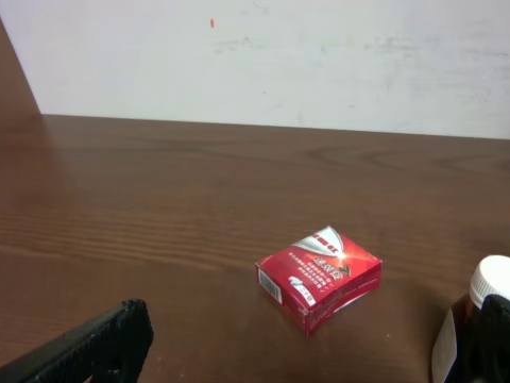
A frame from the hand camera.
### Is the red box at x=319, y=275 on the left or right of the gripper as seen in the photo?
Right.

### Would you say the white cap is left or right of the gripper?
Right.

### Question for the scene: gripper goes 10 inches ahead in its facing direction — is the red box still beyond it? Answer yes or no.
No.

